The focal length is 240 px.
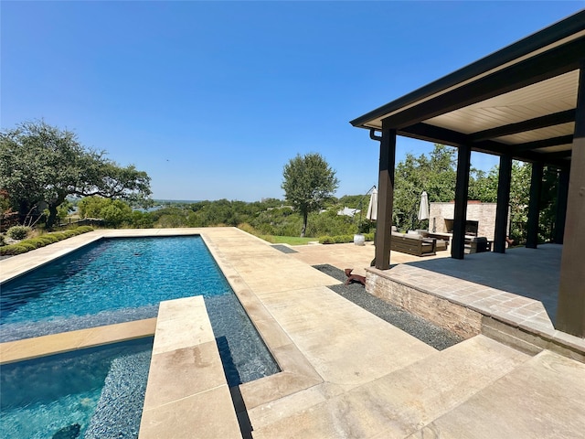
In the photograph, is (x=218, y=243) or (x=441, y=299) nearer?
(x=441, y=299)

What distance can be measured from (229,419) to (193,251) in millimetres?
9798

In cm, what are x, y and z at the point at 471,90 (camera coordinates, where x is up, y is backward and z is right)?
(178, -329, 246)

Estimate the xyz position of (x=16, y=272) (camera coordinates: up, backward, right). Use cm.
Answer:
(-139, -631, -727)

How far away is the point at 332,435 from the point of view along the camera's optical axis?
1636mm

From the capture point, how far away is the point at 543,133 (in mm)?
5547

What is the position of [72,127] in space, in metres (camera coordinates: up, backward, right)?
(5.75, -14.95, -13.75)

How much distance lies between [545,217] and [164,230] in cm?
1908

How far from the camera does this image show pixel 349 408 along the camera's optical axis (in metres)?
1.88

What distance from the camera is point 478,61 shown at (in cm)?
296

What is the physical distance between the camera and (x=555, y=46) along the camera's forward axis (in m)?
2.49

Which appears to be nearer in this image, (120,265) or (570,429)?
(570,429)

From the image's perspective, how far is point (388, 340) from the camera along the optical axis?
10.3ft

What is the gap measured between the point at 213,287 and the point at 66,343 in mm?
2855

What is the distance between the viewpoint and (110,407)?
2428 mm

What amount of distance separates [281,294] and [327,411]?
2981mm

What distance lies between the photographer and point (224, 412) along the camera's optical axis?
1.59 m

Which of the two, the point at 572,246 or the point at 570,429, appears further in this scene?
the point at 572,246

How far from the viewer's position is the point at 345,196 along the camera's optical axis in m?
44.2

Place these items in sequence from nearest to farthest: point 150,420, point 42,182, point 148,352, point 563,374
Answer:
point 150,420 → point 563,374 → point 148,352 → point 42,182

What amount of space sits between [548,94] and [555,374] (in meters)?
3.90

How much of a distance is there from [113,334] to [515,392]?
186 inches

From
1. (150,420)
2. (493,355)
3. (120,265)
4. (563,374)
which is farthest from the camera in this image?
(120,265)
